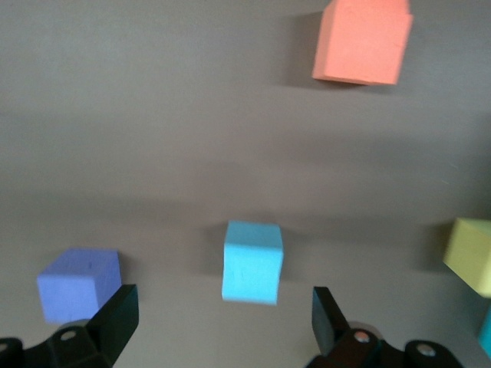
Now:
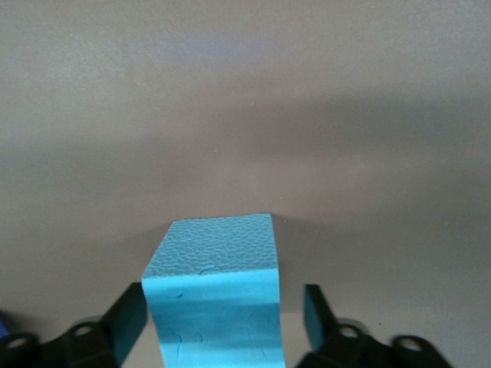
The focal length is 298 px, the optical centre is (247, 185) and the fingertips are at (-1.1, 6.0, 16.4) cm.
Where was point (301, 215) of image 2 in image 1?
[293, 227]
